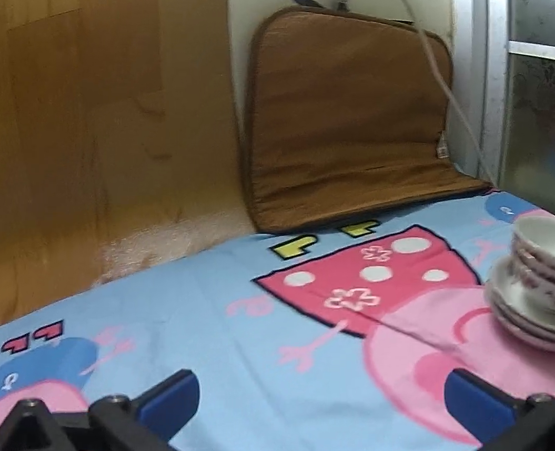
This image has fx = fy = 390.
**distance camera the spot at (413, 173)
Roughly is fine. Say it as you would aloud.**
five hundred ninety-five millimetres

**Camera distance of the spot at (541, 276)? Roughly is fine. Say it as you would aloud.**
two hundred nineteen millimetres

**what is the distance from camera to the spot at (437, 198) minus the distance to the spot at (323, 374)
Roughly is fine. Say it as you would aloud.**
two hundred fifty-eight millimetres

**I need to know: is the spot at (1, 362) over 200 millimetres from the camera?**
yes

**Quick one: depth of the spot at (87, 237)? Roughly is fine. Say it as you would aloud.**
four hundred forty millimetres

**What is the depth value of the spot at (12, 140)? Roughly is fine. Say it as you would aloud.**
three hundred sixty-five millimetres

